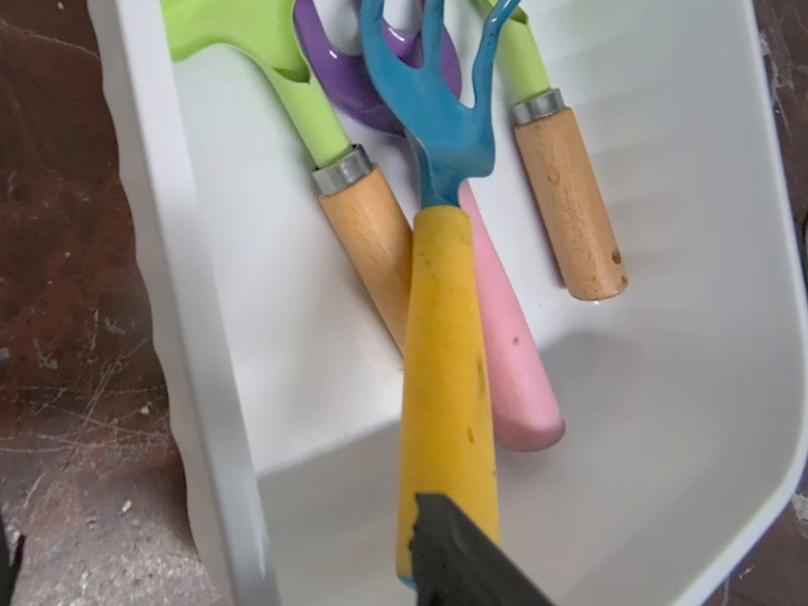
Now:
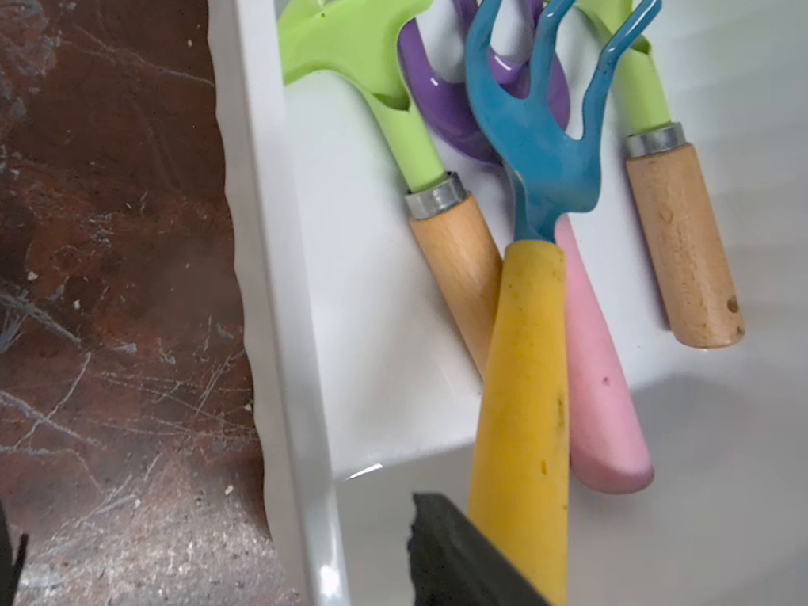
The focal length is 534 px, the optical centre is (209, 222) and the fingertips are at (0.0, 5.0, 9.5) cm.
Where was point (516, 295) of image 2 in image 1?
[429, 262]
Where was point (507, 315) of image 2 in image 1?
[421, 284]
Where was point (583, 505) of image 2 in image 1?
[506, 467]
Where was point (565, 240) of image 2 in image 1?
[468, 205]
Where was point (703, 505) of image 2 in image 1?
[610, 450]
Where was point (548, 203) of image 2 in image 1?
[449, 171]
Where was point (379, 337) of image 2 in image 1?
[296, 321]
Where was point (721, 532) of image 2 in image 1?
[627, 474]
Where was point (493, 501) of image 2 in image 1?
[424, 475]
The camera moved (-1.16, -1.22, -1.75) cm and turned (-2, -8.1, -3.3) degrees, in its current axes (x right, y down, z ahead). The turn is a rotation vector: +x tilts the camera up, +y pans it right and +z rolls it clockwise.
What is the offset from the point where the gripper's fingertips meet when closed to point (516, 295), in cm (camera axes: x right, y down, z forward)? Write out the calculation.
In image 1: (429, 262)
Lens distortion: small
Without the rotation = (429, 262) rotated by (2, 8.1, 3.3) degrees = (520, 261)
Shift in y = 261 − 295 = -34 px
Pixels from centre = 261 − 222 = 39 px
Depth = (focal length × move down − pixels from centre × move ahead) / shift = (534 × (-1.22) − 39 × (-1.75)) / (-34) = (-651.48 − (-68.25)) / (-34) = -583.23 / (-34) = 17.2 cm
Right of the camera ≈ 10.0 cm
Down from the camera ≈ 2.2 cm
From the fingertips = (right, down, depth) − fingertips = (10.0, 2.2, 17.2) − (0.0, 5.0, 9.5) = (10.0, -2.8, 7.7) cm
Between the fingers? no
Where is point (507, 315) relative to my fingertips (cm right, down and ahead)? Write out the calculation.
In image 1: (421, 284)
Lens distortion: small
Without the rotation = (421, 284) rotated by (2, 8.1, 3.3) degrees = (509, 284)
Shift in y = 284 − 315 = -31 px
Pixels from centre = 284 − 222 = 62 px
Depth = (focal length × move down − pixels from centre × move ahead) / shift = (534 × (-1.22) − 62 × (-1.75)) / (-31) = (-651.48 − (-108.5)) / (-31) = -542.98 / (-31) = 17.5 cm
Right of the camera ≈ 9.8 cm
Down from the camera ≈ 2.9 cm
From the fingertips = (right, down, depth) − fingertips = (9.8, 2.9, 17.5) − (0.0, 5.0, 9.5) = (9.8, -2.1, 8.0) cm
Between the fingers? no
